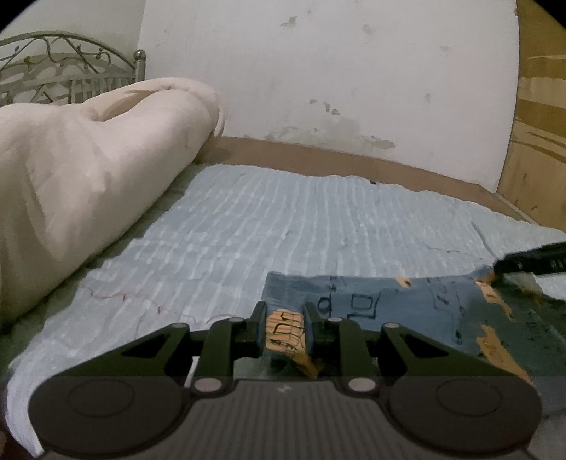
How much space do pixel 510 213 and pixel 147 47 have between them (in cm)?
218.5

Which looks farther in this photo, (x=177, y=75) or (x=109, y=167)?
(x=177, y=75)

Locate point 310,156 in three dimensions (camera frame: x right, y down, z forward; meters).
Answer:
(0.100, -0.375, 1.061)

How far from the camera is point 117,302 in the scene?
19.6 cm

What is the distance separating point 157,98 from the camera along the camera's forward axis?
1.697 feet

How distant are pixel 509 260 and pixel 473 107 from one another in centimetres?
139.8

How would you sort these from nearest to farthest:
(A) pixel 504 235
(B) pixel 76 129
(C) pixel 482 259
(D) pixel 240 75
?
(B) pixel 76 129 < (C) pixel 482 259 < (A) pixel 504 235 < (D) pixel 240 75

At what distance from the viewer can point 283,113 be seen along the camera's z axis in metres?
1.286

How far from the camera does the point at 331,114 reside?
1.247m

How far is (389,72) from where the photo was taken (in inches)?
42.22

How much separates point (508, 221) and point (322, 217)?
20.49 inches

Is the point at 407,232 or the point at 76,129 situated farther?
the point at 407,232

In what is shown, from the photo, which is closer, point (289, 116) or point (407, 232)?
point (407, 232)

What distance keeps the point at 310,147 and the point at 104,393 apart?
1.317m

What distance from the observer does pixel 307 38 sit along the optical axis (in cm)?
105.5

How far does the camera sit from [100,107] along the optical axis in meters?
0.576

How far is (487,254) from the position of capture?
352mm

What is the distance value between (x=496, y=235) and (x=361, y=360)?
1.737ft

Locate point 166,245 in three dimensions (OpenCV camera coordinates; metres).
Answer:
(-0.142, -0.001, 0.291)

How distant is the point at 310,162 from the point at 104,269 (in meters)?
0.859

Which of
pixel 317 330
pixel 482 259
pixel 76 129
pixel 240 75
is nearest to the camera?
pixel 317 330

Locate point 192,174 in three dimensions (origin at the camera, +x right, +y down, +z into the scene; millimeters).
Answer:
(-202, -155, 527)

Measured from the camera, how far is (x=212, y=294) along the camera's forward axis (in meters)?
0.228
